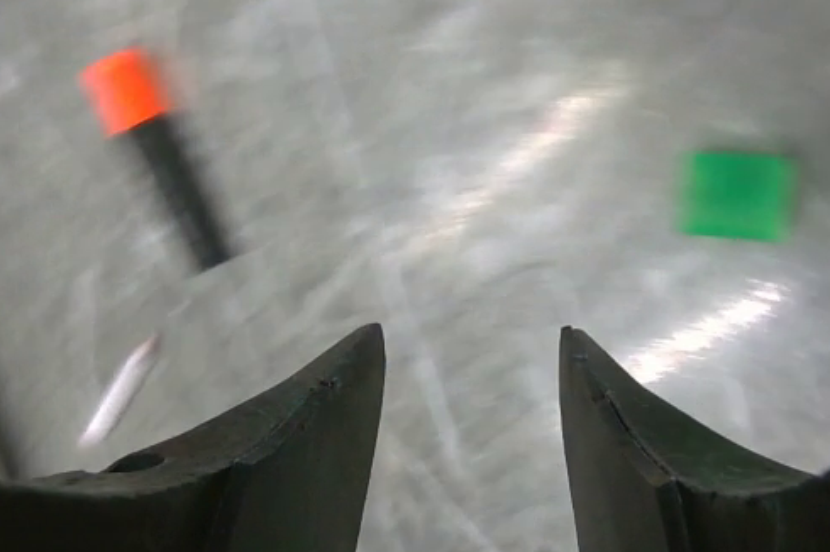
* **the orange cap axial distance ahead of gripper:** 17.2 centimetres
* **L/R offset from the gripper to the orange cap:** Left 16.3 centimetres
